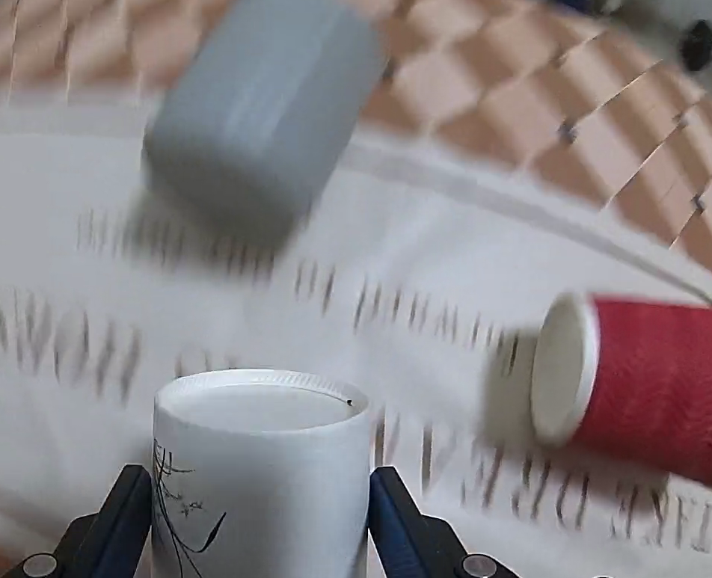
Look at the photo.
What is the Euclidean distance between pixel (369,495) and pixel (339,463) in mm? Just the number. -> 23
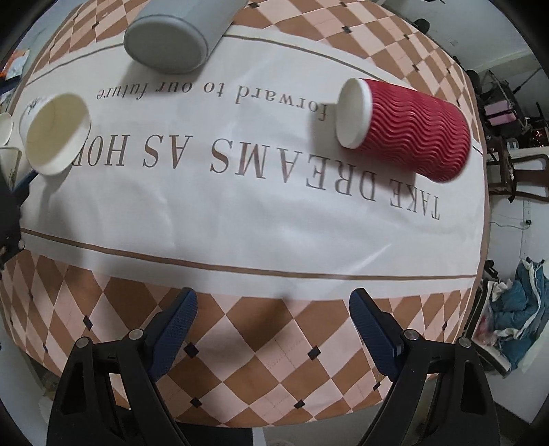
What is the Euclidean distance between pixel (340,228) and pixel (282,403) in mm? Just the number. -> 209
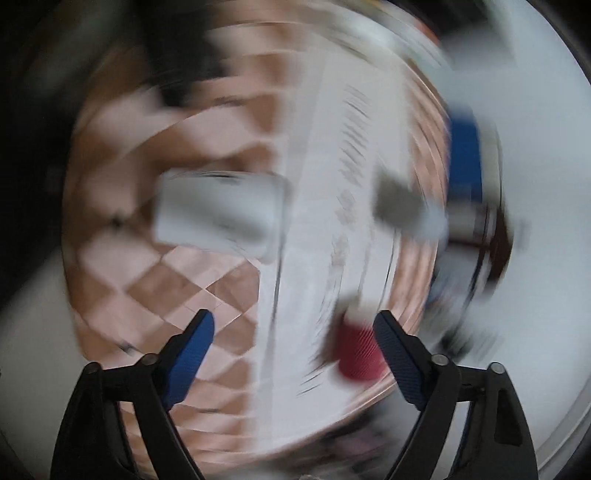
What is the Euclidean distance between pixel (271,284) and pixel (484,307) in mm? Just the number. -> 2264
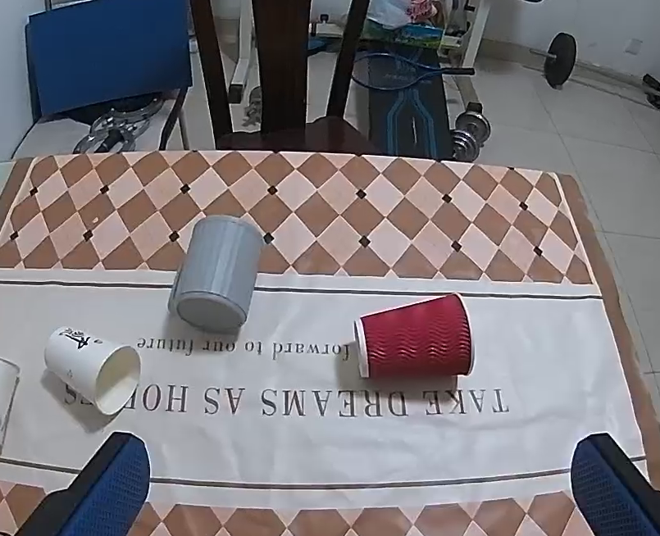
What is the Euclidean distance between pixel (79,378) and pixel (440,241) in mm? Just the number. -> 459
